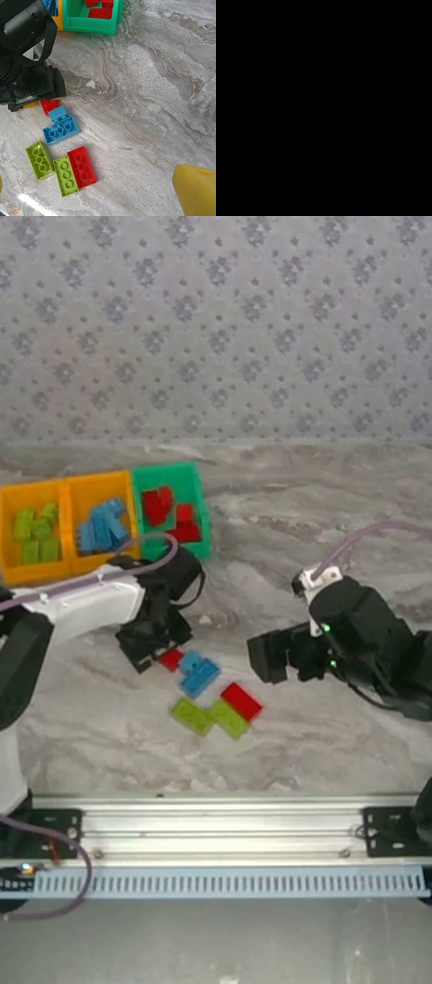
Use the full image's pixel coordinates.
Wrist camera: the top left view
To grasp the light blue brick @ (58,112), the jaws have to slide left.
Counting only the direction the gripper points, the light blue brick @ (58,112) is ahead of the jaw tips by 8.9 inches.
